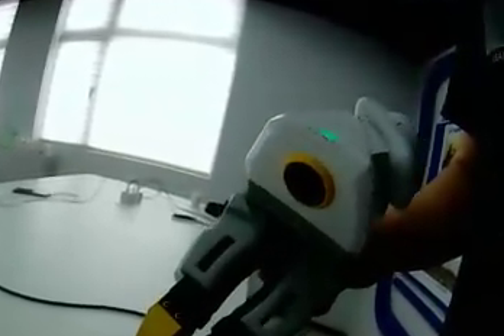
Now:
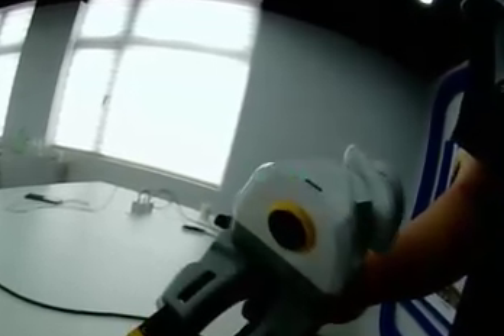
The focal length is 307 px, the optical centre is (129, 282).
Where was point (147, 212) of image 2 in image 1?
[136, 201]
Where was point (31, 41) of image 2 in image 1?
[15, 36]
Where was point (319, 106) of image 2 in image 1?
[307, 92]
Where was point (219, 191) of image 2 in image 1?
[209, 180]
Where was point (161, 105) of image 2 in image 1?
[148, 95]
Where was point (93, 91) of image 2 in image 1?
[79, 84]
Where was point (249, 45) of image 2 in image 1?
[235, 33]
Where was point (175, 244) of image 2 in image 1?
[167, 232]
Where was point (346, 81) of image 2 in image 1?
[334, 67]
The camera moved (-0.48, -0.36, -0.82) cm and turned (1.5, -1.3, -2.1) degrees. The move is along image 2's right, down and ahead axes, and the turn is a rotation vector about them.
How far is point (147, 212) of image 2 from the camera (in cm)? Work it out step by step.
In image 1: (136, 201)
Lens distortion: small
Without the rotation = (136, 201) rotated by (-1.5, 1.3, 2.1) degrees = (146, 210)
Shift in y = 210 − 212 = -2 px, too small to triangulate
Depth by eye ≈ 154.5 cm
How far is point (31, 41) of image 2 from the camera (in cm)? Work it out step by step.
In image 1: (15, 36)
Lens distortion: too large to triangulate
Depth by eye ≈ 263.0 cm
